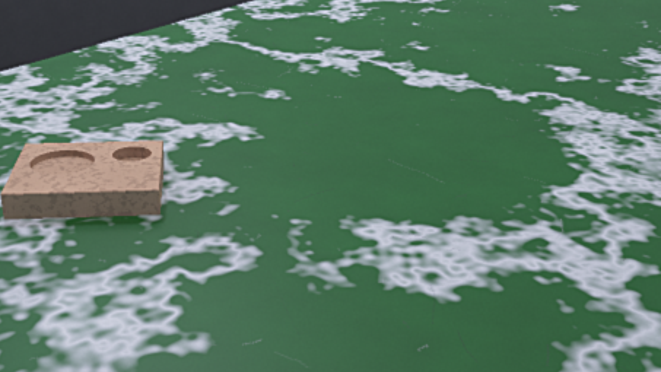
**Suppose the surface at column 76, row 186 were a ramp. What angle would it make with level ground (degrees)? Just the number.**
2

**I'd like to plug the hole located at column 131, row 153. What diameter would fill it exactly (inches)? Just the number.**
0.8

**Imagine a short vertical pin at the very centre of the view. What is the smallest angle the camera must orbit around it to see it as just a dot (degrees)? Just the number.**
66

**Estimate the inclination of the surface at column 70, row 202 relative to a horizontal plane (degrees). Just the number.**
90

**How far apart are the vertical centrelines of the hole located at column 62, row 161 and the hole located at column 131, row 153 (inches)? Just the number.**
1.3

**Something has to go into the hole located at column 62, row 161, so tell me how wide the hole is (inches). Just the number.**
1.2

